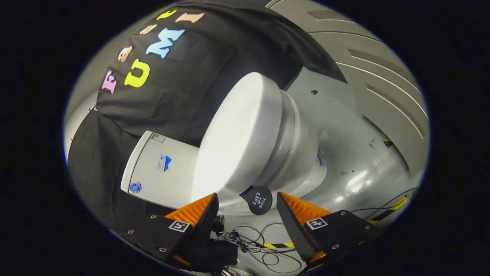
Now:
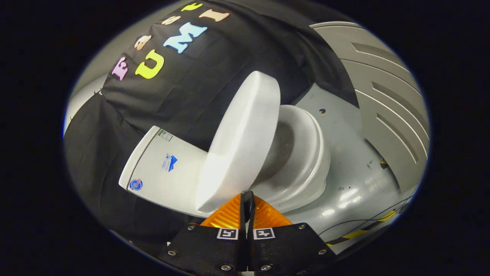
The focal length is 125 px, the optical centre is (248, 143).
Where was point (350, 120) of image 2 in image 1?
[344, 99]
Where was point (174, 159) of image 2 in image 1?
[169, 159]
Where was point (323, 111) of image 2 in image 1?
[315, 92]
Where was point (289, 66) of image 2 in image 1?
[274, 53]
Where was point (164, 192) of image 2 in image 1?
[161, 191]
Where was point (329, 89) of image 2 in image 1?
[318, 70]
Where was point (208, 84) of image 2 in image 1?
[196, 82]
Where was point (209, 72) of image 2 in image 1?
[194, 71]
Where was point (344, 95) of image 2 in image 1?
[334, 74]
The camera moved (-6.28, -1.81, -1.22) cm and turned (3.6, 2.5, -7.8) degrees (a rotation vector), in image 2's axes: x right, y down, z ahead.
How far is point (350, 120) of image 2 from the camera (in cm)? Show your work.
Match in image 1: (344, 99)
Lens distortion: too large to triangulate
Depth by eye ~ 53.8 cm
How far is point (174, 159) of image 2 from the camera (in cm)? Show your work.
Match in image 1: (169, 159)
Lens distortion: too large to triangulate
Depth by eye ~ 43.6 cm
